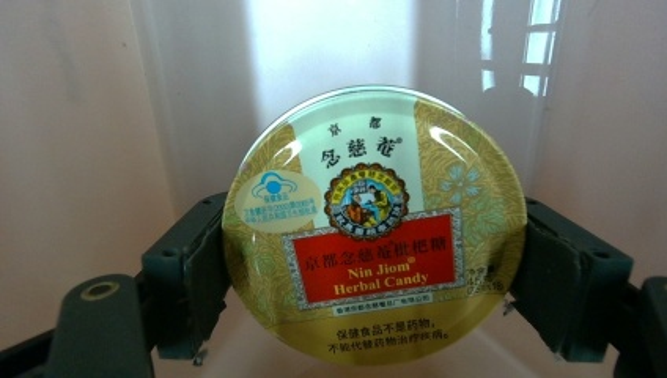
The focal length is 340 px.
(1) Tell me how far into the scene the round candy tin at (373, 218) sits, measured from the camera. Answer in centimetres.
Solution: Roughly 7 centimetres.
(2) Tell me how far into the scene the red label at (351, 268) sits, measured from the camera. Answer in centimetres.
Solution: Roughly 7 centimetres.
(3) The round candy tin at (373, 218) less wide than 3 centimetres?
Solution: Nope
